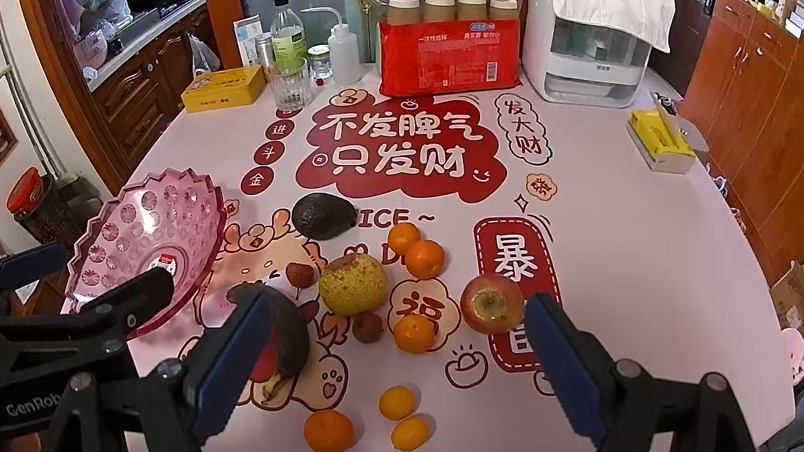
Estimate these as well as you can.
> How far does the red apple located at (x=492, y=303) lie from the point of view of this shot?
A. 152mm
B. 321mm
B
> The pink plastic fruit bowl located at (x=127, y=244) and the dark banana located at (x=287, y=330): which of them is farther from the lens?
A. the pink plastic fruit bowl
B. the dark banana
A
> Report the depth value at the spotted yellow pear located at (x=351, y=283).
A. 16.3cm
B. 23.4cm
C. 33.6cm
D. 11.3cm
C
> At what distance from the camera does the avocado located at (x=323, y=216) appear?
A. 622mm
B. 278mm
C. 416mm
C
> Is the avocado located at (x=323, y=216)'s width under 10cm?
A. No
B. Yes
B
